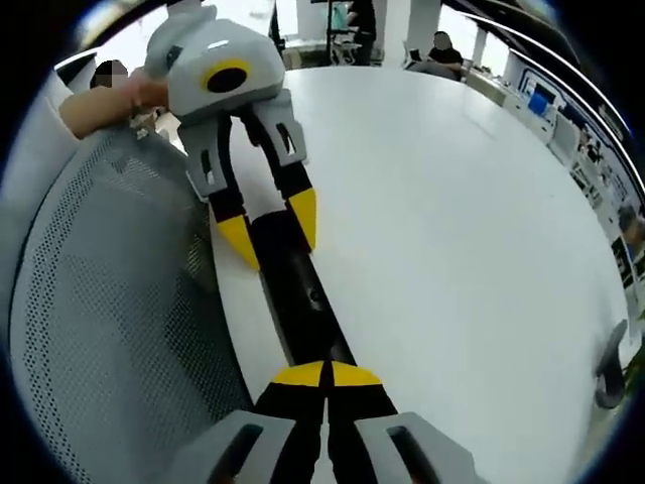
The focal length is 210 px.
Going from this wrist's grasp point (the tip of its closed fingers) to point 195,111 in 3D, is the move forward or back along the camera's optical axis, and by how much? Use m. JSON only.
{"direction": "back", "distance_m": 0.035}

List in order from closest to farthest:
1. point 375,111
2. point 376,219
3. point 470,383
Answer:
point 470,383 → point 376,219 → point 375,111

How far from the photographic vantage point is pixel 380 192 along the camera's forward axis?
8.25 inches

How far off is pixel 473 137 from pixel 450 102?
230 mm

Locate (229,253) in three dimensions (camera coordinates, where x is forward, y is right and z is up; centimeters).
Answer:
(17.7, -8.4, 0.5)

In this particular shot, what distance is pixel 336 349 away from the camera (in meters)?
0.129

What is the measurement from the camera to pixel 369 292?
0.161 m

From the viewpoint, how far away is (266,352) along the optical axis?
0.140 meters

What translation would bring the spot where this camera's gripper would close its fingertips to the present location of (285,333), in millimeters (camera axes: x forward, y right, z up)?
(13, -38, 4)

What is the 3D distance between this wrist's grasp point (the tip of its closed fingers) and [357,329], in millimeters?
25

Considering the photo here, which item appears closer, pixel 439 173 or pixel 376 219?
pixel 376 219

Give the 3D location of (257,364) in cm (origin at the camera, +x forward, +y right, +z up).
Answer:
(13.6, -4.8, -7.6)

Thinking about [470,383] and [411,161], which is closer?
[470,383]

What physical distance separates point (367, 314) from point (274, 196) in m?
0.145

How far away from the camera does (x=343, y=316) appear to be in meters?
0.153

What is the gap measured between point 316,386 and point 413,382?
0.304ft

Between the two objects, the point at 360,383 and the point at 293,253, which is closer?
the point at 360,383

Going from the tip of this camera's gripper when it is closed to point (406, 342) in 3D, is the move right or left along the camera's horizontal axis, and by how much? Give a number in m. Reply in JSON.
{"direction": "right", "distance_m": 0.051}

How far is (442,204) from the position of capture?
0.204 meters

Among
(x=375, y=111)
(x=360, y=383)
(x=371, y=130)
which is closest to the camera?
(x=360, y=383)

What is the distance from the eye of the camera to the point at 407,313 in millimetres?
152

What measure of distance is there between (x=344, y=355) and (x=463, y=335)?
10.3 cm

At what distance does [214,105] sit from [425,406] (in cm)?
25.7

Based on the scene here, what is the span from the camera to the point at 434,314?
0.151 meters

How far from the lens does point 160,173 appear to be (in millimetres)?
167

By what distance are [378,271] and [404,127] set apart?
0.268m

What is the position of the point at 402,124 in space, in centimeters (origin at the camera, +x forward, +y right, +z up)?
(28.8, 13.3, 22.6)
